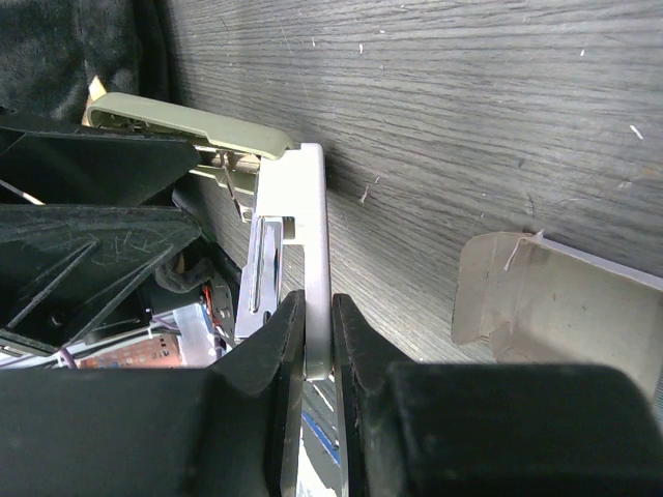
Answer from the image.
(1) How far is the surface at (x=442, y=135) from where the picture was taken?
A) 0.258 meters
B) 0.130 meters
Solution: B
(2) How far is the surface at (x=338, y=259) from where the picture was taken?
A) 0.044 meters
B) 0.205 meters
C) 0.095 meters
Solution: B
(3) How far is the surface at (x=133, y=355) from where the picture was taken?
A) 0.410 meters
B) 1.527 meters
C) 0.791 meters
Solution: C
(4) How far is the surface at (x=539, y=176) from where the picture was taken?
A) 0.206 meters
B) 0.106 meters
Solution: B
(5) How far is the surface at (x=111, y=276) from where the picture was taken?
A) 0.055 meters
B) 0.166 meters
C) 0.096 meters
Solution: B
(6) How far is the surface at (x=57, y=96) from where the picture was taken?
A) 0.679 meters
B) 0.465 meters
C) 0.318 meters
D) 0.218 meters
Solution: C
